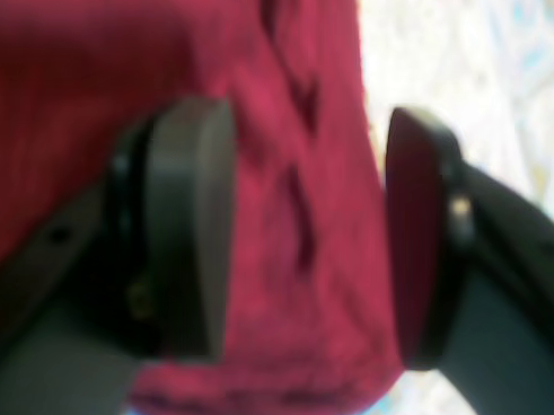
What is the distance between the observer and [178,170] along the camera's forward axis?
85 millimetres

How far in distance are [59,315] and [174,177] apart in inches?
0.92

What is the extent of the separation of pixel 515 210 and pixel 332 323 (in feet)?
0.467

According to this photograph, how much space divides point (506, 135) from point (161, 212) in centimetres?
21.5

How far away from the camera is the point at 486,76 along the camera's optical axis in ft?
0.836

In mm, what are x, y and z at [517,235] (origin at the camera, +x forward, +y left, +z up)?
(79, -31, -4)

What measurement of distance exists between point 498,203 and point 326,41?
12.4 cm

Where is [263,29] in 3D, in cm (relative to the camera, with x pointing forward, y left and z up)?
(18.7, 0.4, 5.4)

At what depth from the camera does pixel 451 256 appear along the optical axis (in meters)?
0.084

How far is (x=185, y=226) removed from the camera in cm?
8.5

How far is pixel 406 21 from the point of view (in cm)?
23.1

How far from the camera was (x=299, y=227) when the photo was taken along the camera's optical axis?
200 mm

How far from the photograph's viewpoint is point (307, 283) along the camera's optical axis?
0.213 m

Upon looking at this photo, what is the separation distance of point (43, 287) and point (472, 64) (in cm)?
21.7

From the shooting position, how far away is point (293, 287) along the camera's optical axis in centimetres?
21.3

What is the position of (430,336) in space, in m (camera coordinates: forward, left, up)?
(0.094, -0.023, -0.020)

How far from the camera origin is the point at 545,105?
27.4cm

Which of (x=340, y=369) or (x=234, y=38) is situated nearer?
(x=234, y=38)

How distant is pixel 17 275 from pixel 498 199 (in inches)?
2.52
